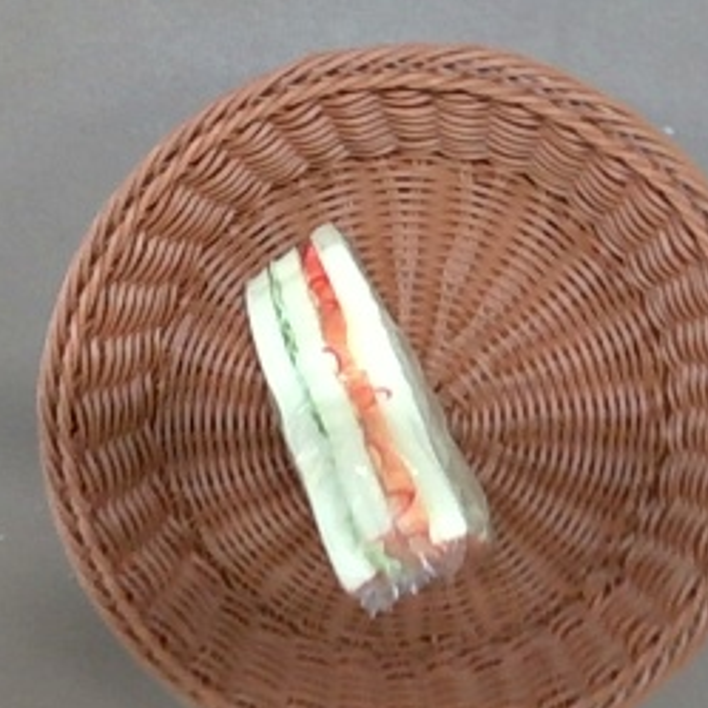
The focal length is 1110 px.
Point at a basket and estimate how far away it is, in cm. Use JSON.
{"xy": [638, 228], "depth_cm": 43.4}
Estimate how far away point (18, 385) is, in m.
0.49
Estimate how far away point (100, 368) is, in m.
0.44
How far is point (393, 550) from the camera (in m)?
0.36
